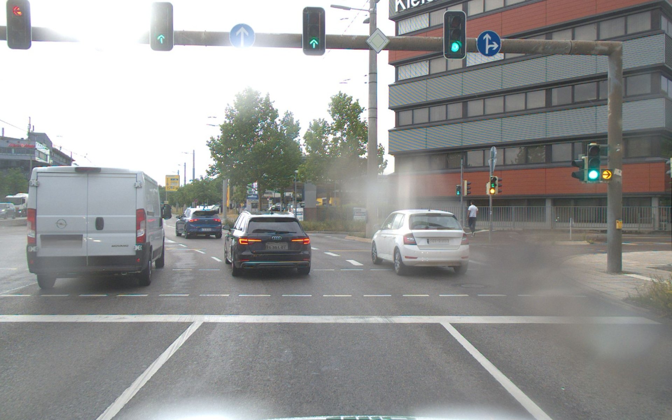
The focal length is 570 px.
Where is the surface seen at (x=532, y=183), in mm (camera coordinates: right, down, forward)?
(14412, -1645, 42557)

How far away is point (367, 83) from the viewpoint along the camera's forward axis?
27.8 metres

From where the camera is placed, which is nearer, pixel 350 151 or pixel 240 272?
pixel 240 272

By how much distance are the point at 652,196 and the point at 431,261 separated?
103 ft

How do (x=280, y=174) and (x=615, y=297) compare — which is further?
(x=280, y=174)

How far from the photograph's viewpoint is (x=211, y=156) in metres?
45.3

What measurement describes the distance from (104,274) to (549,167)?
1475 inches

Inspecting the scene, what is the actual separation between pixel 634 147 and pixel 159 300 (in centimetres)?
3711

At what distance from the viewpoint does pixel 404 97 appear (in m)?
51.3

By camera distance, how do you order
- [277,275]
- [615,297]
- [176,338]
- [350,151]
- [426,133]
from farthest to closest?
[426,133] → [350,151] → [277,275] → [615,297] → [176,338]

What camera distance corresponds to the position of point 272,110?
4473 cm

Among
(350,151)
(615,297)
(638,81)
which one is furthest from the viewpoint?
(638,81)

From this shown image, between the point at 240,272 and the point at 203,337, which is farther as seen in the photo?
the point at 240,272

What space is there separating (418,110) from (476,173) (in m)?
8.46

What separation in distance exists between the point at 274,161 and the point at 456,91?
1647 centimetres

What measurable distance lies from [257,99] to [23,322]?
1540 inches

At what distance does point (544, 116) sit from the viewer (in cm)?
4182

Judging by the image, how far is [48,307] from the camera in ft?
29.7

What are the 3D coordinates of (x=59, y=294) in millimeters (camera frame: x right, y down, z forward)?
(-5015, 1482, 10052)

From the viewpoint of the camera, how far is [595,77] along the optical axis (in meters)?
39.7

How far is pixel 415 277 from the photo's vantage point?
1248 centimetres

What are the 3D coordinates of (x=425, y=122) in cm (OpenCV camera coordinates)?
(745, -710, 5023)

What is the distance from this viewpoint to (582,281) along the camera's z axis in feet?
38.4
